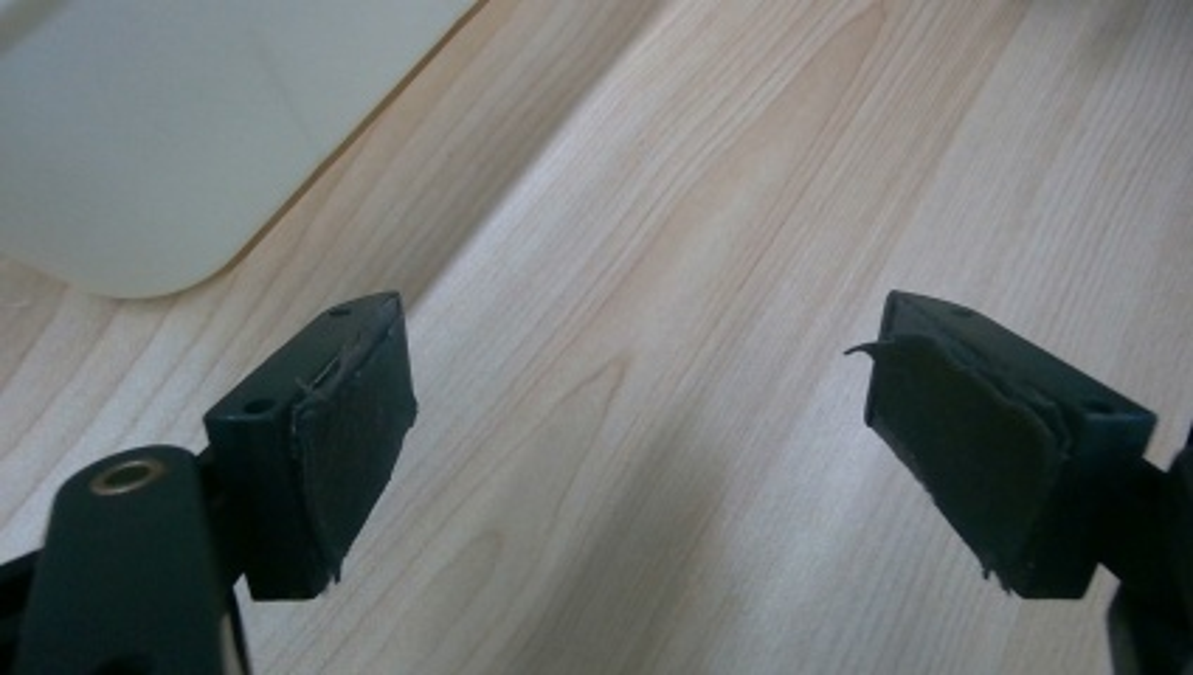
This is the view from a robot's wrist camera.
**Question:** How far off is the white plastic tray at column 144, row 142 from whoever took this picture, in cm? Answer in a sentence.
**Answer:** The depth is 10.7cm.

